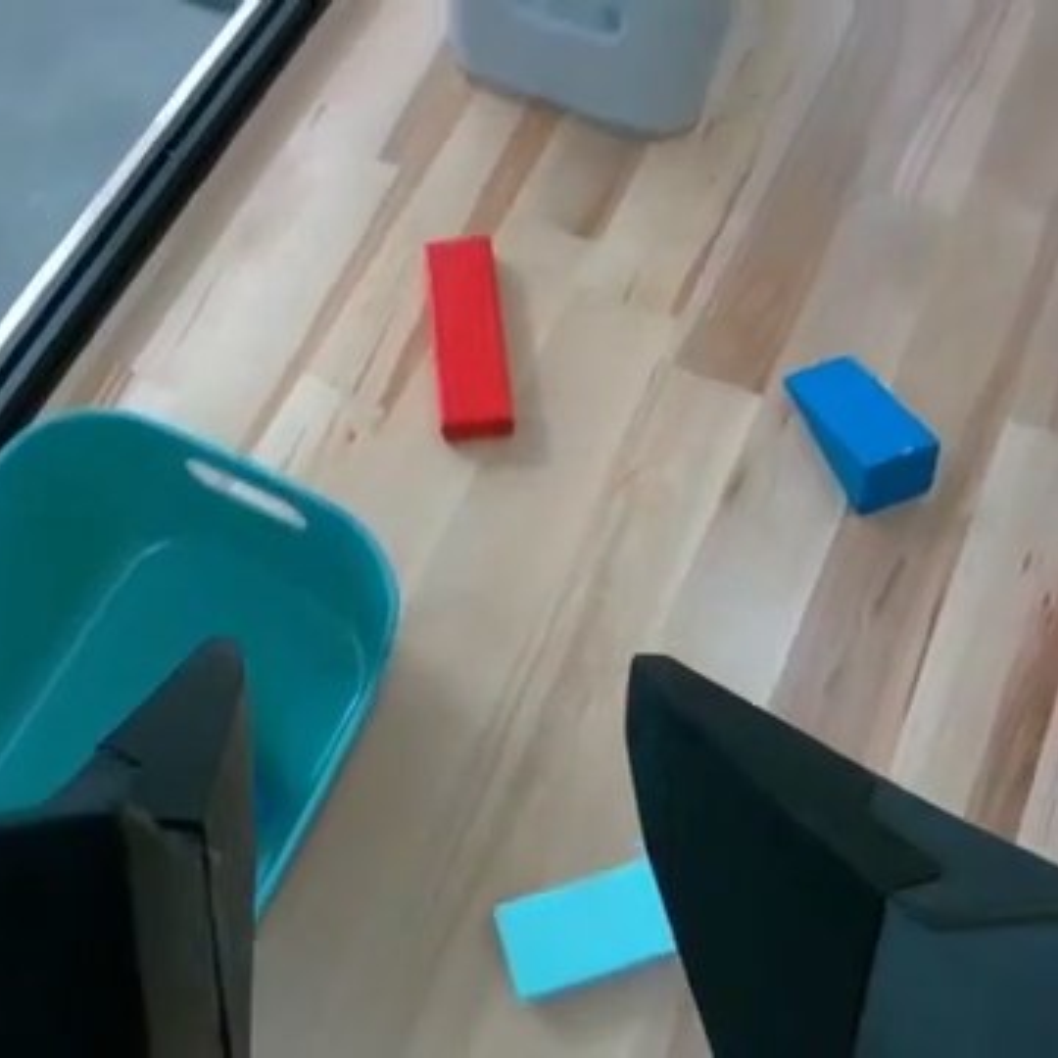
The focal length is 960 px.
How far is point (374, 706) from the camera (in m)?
0.352
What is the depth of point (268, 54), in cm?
46.7
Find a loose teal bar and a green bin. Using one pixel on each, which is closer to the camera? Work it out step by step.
Loose teal bar: pixel (586, 933), depth ~ 30.4 cm
Green bin: pixel (42, 662), depth ~ 35.8 cm
Comparison: 30.4 < 35.8
Closer to the camera: loose teal bar
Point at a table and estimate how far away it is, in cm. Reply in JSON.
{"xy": [894, 239], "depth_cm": 40.8}
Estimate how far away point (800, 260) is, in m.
0.408
